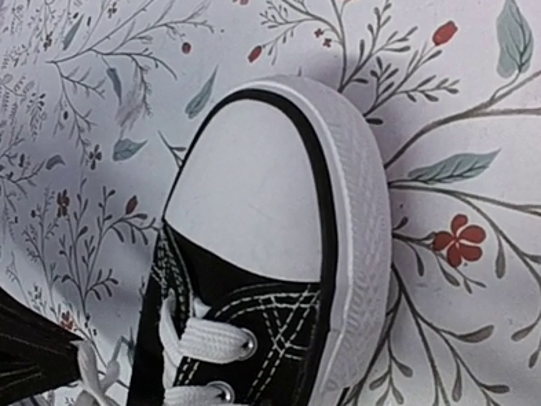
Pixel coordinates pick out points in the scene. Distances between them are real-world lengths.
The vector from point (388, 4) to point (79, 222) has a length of twenty-one centimetres.
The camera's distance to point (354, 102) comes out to sixteen centimetres.
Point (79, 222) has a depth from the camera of twenty-seven centimetres.
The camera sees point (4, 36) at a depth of forty-six centimetres.
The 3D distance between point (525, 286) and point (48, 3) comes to forty-three centimetres.
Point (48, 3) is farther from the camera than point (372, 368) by twenty-three centimetres.
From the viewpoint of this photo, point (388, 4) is fifteen centimetres away.
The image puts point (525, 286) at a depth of twelve centimetres.
